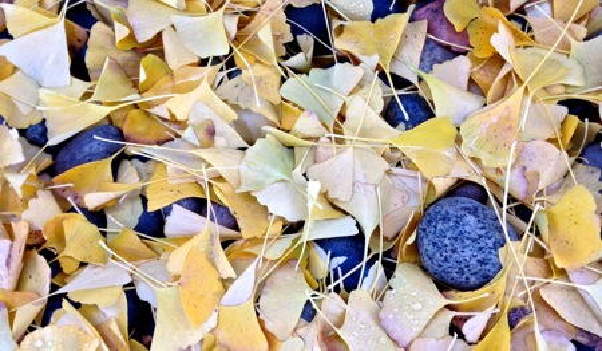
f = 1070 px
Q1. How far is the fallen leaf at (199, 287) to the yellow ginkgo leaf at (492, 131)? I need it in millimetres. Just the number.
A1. 209

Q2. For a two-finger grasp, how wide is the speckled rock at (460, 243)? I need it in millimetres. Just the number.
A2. 59

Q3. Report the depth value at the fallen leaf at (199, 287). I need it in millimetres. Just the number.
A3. 668

